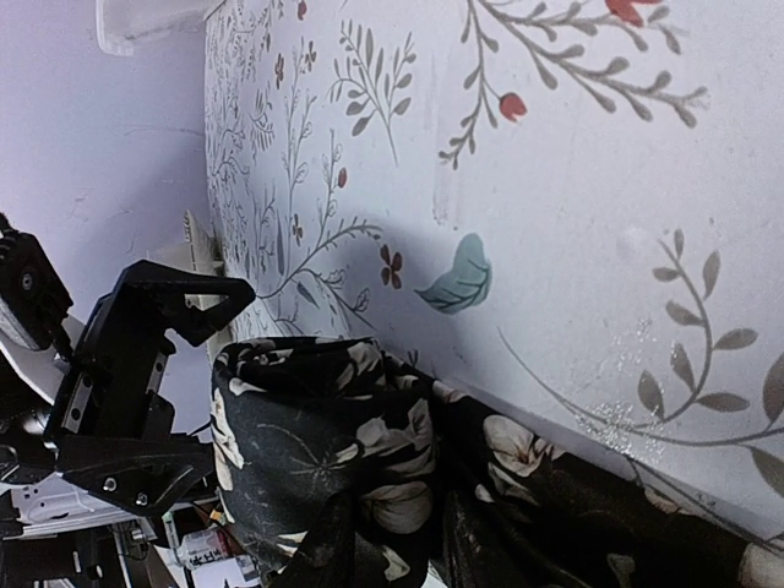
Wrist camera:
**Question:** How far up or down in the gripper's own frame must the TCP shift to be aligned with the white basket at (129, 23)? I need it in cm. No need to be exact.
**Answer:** 17 cm up

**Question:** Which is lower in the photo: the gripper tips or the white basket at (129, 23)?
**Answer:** The gripper tips

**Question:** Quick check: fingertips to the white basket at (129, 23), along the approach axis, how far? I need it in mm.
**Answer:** Roughly 222 mm

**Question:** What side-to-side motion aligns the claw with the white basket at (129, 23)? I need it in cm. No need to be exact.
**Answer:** 20 cm to the left

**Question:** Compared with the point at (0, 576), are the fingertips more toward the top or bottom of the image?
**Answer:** Top

